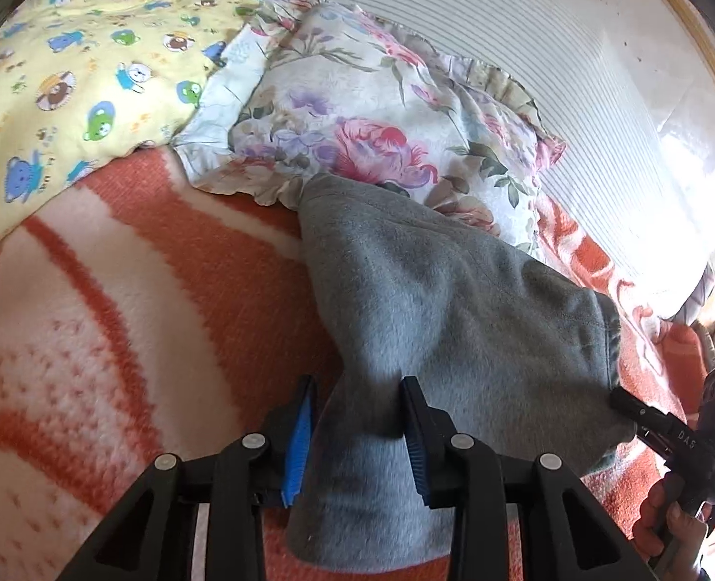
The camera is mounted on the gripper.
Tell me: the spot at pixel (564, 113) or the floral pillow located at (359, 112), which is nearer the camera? The floral pillow located at (359, 112)
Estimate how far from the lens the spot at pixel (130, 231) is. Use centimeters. 16.5 centimeters
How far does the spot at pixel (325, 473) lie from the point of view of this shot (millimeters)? 103 millimeters
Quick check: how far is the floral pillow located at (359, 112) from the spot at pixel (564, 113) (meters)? 0.344 meters
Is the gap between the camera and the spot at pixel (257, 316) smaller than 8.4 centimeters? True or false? False
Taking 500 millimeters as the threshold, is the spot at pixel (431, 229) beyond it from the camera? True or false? False
